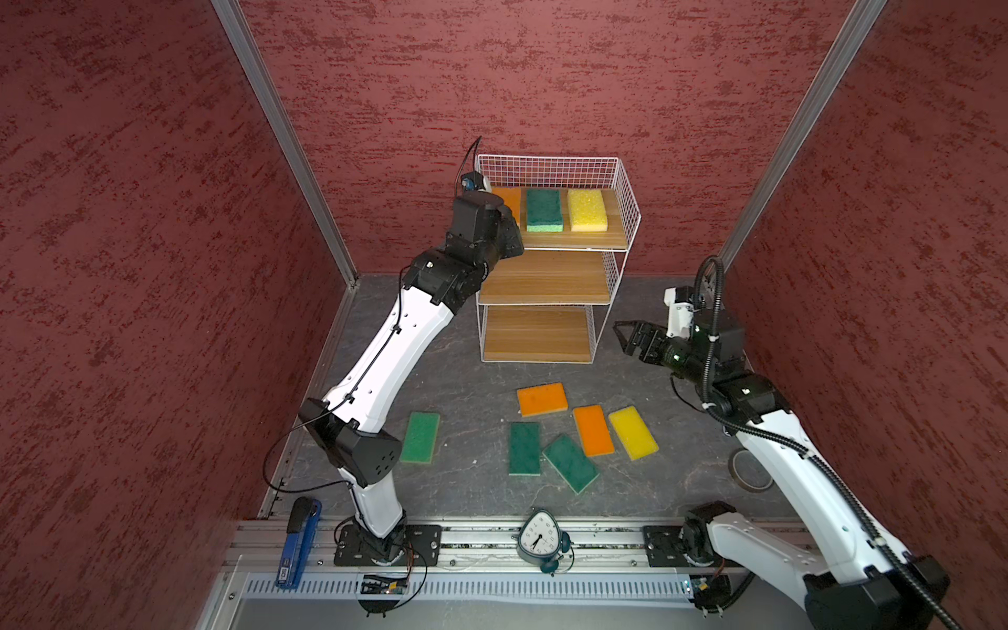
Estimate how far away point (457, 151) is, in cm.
93.9
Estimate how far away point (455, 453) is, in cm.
87.9
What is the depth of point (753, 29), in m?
0.742
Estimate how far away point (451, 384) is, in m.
1.003
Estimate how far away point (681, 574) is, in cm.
73.5
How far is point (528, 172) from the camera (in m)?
0.913
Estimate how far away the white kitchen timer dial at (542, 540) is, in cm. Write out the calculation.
Edges: (519, 526), (565, 553)
Real span ≈ 9.9 cm
Span in pixels = sqrt((565 - 519)^2 + (553 - 526)^2) = 53 px
Focal length ≈ 380 px
Distance = focal length * real span / span in pixels = 380 * 9.9 / 53 = 71.0 cm
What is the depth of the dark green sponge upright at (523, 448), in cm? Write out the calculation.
Edges: (523, 420), (523, 477)
Real span ≈ 12.5 cm
Span in pixels = 477 - 420 = 57 px
Distance = focal length * real span / span in pixels = 380 * 12.5 / 57 = 83.3 cm
